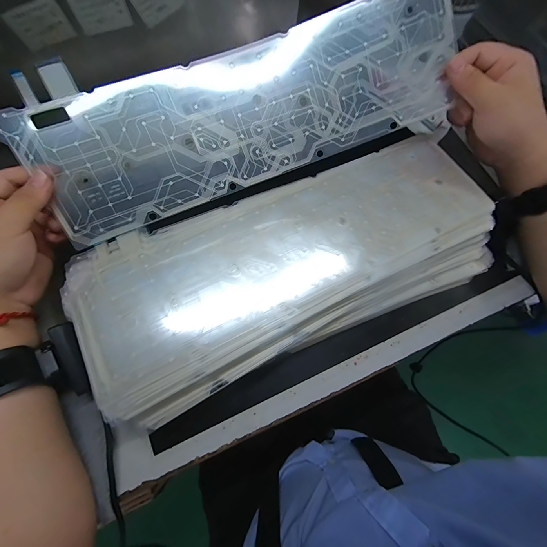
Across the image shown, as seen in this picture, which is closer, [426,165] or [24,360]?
[24,360]

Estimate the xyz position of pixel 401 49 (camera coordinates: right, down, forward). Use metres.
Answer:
(0.129, -0.226, 0.270)

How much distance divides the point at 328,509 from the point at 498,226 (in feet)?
1.278

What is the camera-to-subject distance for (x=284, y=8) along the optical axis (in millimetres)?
389

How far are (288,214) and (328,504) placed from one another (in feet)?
1.120

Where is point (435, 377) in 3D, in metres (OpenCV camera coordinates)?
(0.772, 0.496, 1.275)

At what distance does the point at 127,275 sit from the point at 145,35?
0.339 metres

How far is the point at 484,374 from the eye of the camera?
1.176m

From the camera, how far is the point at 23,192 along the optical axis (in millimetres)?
229

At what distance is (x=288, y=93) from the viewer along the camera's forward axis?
0.275 metres

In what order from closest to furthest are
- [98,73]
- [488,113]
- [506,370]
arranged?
[488,113], [98,73], [506,370]

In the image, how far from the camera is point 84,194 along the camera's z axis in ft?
0.841

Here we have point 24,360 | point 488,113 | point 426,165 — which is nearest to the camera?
point 24,360

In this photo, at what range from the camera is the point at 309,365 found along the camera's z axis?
297 mm

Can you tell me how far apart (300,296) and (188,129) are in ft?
0.652

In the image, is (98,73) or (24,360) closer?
(24,360)

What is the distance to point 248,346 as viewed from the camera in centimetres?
24.9

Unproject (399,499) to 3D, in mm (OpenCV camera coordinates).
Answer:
(118, 212, 251)

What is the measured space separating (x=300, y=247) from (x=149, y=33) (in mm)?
364

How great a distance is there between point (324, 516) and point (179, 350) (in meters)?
0.262

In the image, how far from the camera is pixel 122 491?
257 mm

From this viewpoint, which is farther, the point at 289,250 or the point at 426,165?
the point at 426,165

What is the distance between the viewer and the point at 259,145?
282mm
